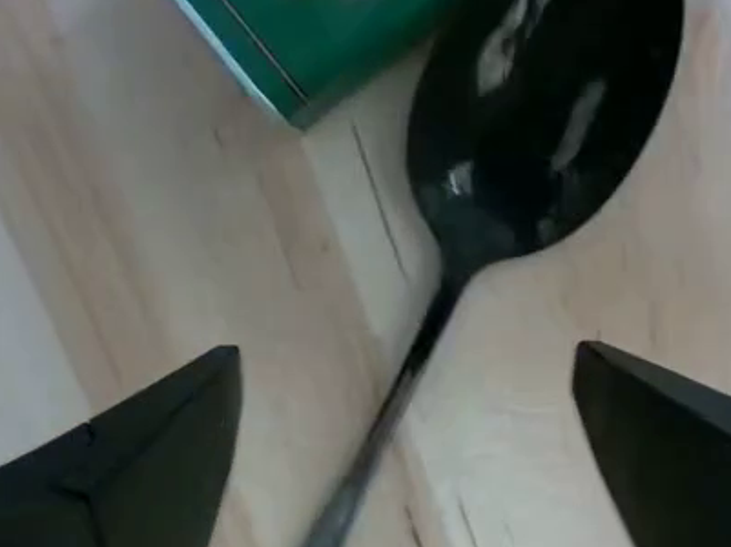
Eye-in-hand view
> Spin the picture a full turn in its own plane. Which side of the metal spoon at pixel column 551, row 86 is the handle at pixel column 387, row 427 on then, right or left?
Left
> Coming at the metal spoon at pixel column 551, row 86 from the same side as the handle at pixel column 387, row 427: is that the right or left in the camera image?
Left
